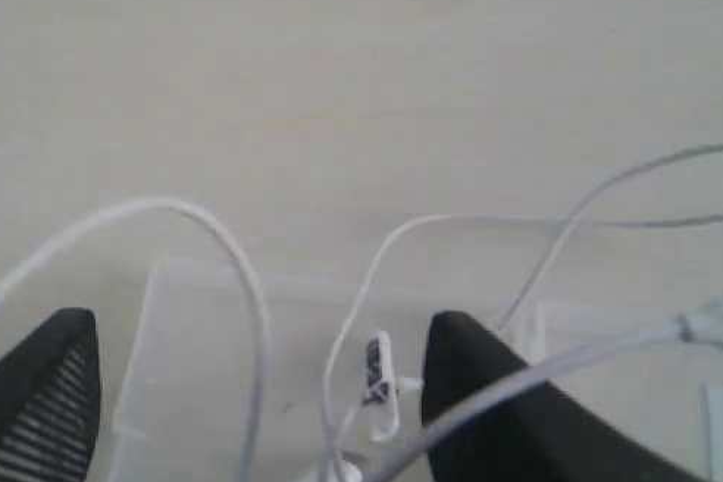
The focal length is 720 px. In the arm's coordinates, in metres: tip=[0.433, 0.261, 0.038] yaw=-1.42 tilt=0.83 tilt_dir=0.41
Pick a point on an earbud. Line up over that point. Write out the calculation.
Earbud: pixel (378, 384)
Spot straight below the gripper: (326, 404)
Offset right in the picture ≈ 0.013 m
Offset up in the picture ≈ 0.005 m
Picture right, in the arm's axes = (cos(yaw), sin(yaw)) = (cos(-1.42), sin(-1.42)) = (0.150, -0.989)
Picture up, in the arm's axes = (-sin(yaw), cos(yaw)) = (0.989, 0.150)
Move = offset right × picture right + offset up × picture up = 0.013 × (0.150, -0.989) + 0.005 × (0.989, 0.150) = (0.007, -0.012) m
New position = tip + move = (0.433, 0.261) + (0.007, -0.012) = (0.440, 0.249) m
Distance to move = √(0.007² + (-0.012)²) = 0.014 m
Lined up before the move (within 0.02 m)? 0.014 < 0.02, so yes
